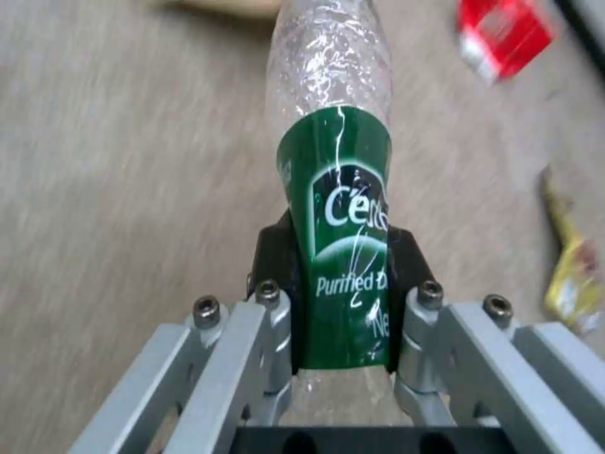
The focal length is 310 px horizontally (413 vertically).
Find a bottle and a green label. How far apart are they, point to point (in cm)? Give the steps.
Bottle: at (328, 68), depth ≈ 10.9 cm
Green label: at (334, 153), depth ≈ 10.0 cm
Offset in the image plane ≈ 2.4 cm
Depth offset = 10.9 - 10.0 = 0.9 cm
Straight-line distance = sqrt(offset in the image plane^2 + depth offset^2) = sqrt(2.4^2 + 0.9^2) = 2.6 cm
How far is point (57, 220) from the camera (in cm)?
16.3
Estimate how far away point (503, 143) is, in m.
0.432
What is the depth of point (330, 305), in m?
0.095
